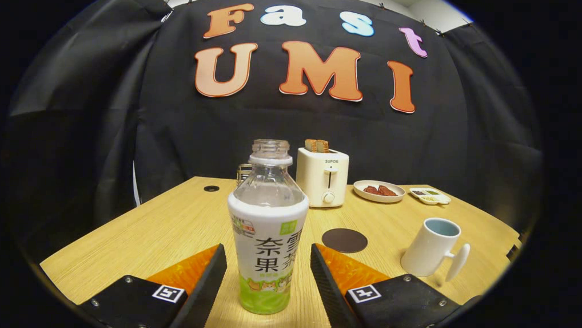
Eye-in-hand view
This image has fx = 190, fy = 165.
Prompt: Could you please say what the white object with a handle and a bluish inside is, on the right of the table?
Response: A mug

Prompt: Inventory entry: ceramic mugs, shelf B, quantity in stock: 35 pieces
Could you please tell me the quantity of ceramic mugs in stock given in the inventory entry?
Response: 35 pieces

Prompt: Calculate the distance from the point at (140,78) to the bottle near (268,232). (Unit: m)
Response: about 1.02 meters

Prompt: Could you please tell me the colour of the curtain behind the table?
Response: Black

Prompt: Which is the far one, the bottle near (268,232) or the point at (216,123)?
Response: the point at (216,123)

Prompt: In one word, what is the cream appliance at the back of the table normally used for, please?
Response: Toasting

